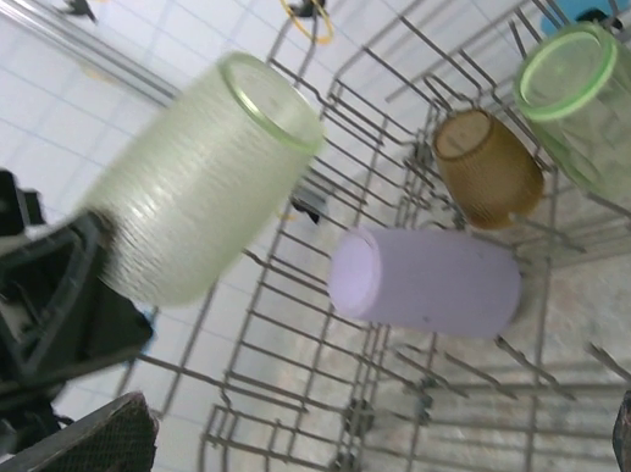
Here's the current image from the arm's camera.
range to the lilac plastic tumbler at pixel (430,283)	12.4 in
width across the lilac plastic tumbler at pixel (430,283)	2.8 in
